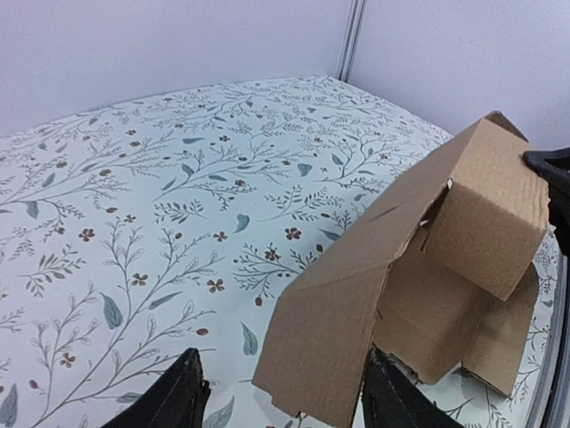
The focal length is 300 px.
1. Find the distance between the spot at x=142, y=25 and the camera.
43.1 centimetres
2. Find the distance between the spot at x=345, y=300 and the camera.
11.2 centimetres
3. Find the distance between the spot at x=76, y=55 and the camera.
38.3 centimetres
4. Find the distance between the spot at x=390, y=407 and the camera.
6.7 centimetres
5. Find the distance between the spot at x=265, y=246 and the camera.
27.2 centimetres
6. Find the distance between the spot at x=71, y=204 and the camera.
27.0 centimetres
